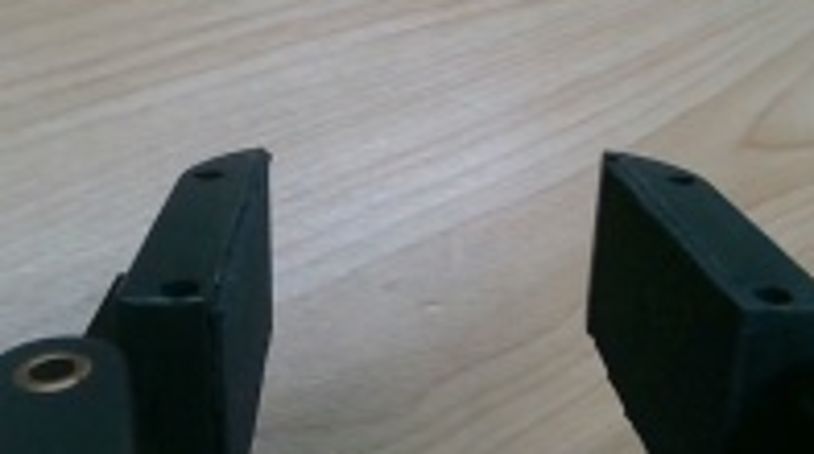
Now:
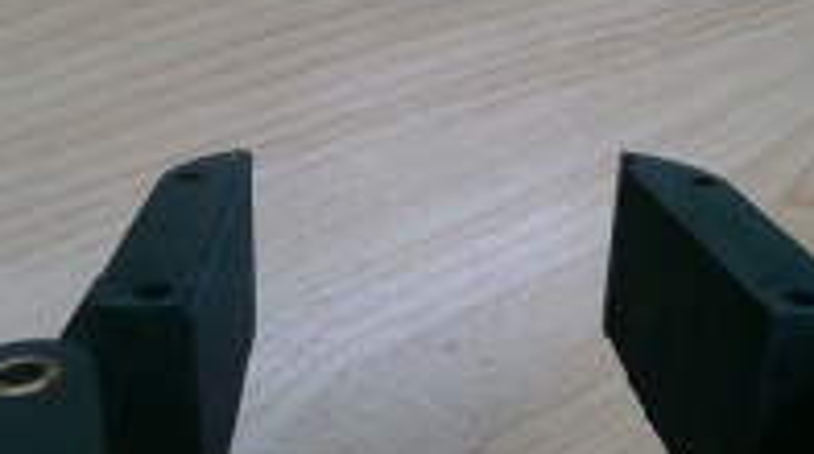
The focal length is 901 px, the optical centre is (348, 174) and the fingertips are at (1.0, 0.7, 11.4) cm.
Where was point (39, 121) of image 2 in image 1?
out of view
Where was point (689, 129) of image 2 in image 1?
[648, 62]
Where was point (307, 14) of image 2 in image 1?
out of view
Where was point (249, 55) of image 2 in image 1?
out of view
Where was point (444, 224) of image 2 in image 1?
[388, 151]
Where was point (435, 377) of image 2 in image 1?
[374, 319]
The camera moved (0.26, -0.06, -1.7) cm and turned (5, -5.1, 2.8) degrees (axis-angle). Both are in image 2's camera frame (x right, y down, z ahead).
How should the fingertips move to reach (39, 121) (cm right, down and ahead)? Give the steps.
In image 1: out of view, so can't triangulate
Depth: about 17.2 cm
Right of the camera = (x - centre x) * depth / focal length = (39 - 348) * 17.2 / 901 = -5.9 cm
Down from the camera = (y - centre y) * depth / focal length = (121 - 174) * 17.2 / 901 = -1.0 cm
From the fingertips = (right, down, depth) - fingertips = (-5.9, -1.0, 17.2) - (1.0, 0.7, 11.4) = (-6.9, -1.7, 5.8) cm
Would closing now pinch that exact spot? no
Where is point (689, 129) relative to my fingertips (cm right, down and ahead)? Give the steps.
In image 1: (648, 62)
Lens distortion: small
Without the rotation = (648, 62) rotated by (-5, 5.1, -2.8) degrees = (733, 122)
Shift in x = 733 - 689 = 44 px
Pixels from centre = 733 - 348 = 385 px
Depth = (focal length * move right - pixels from centre * move ahead) / shift = (901 * 0.26 - 385 * (-1.7)) / 44 = (234.26 - (-654.5)) / 44 = 888.76 / 44 = 20.2 cm
Right of the camera = (x - centre x) * depth / focal length = (689 - 348) * 20.2 / 901 = 7.6 cm
Down from the camera = (y - centre y) * depth / focal length = (129 - 174) * 20.2 / 901 = -1.0 cm
From the fingertips = (right, down, depth) - fingertips = (7.6, -1.0, 20.2) - (1.0, 0.7, 11.4) = (6.6, -1.7, 8.8) cm
Would closing now pinch that exact spot? no
